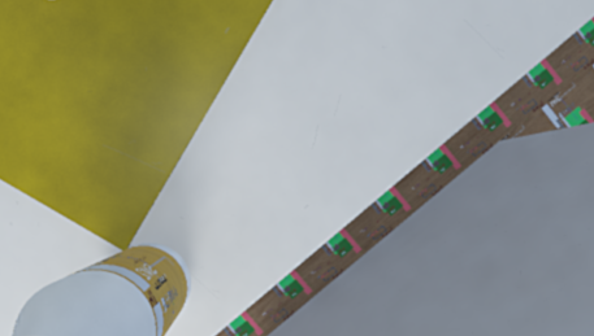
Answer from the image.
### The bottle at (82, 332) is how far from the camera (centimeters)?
15.0

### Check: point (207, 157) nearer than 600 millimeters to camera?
yes

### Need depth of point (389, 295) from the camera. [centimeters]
87.2

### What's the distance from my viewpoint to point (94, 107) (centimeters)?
28.9

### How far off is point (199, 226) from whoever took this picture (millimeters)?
292

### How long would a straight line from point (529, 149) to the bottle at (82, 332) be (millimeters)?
1081

